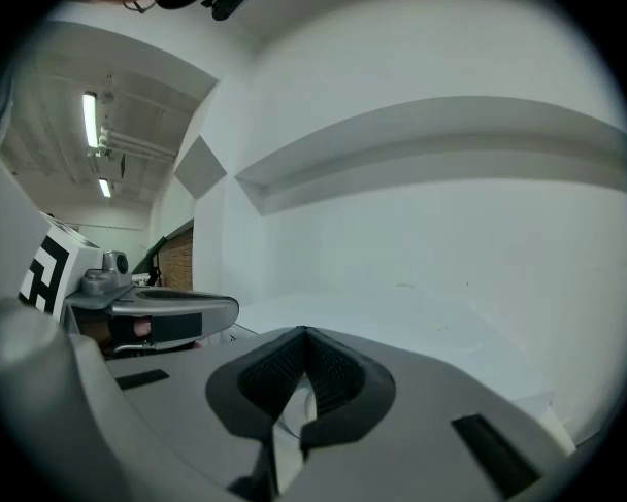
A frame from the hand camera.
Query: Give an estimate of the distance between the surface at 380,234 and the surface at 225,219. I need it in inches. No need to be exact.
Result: 22 in.
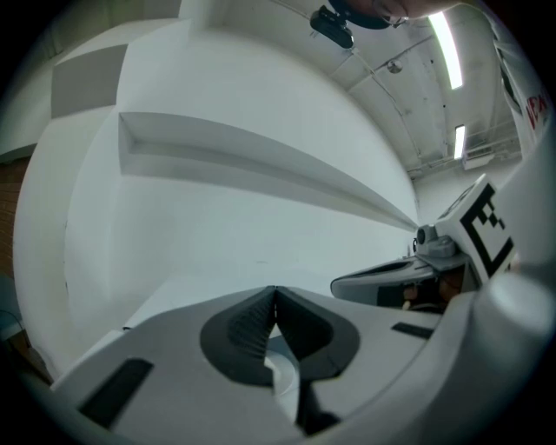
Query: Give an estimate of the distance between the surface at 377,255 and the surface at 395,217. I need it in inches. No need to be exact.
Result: 39 in.
